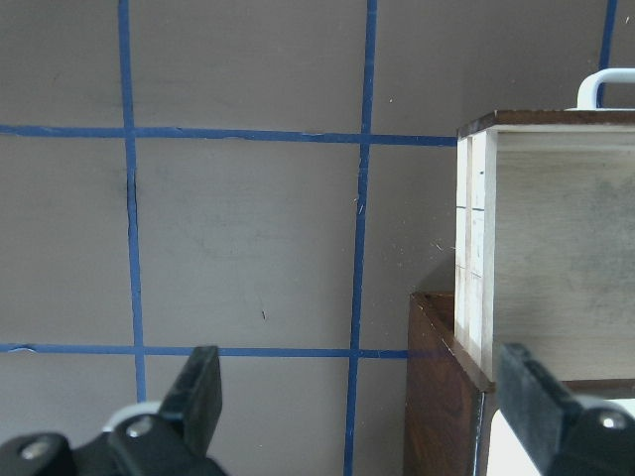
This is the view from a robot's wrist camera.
camera distance: point 13,307 less than point 458,344? Write 1 for yes and 0 for no.
Answer:
0
How far is point 373,134 from me, looking through this camera?
Answer:
Approx. 47.6 cm.
Tell me how far it is between point 13,307 and point 103,262.
Answer:
Approx. 11.3 cm.
Find the depth of point 103,262.
Answer:
Approx. 49.2 cm.
How far from the camera would you say point 608,87 is?
Answer:
Approx. 47.5 cm.
Of point 104,130 and point 508,199, which sits deeper in the scene?
Answer:
Point 104,130.
